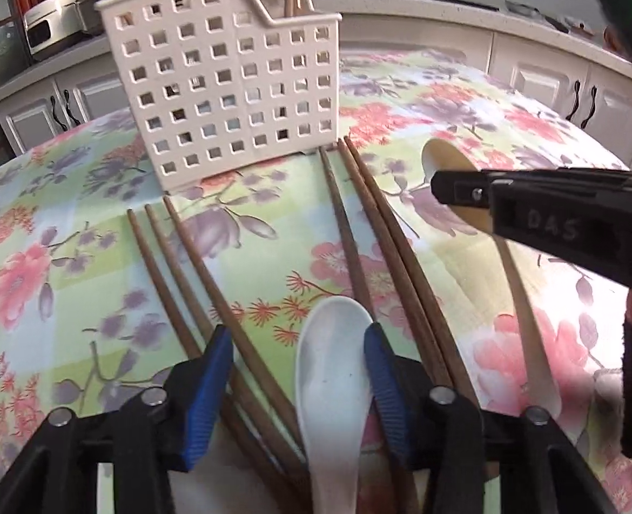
Between the white ceramic soup spoon seen at 333,382 and the white perforated plastic utensil basket seen at 220,79, the lens is nearest to the white ceramic soup spoon.
Between the surface at 276,406 and the surface at 516,200, the lens is nearest to the surface at 516,200.
Between the surface at 87,97 and the surface at 210,352, the lens is nearest to the surface at 210,352.
Between the surface at 466,15 and the surface at 571,222, the lens is nearest to the surface at 571,222.
By my estimate, the surface at 213,300 is 0.164 m from the camera.
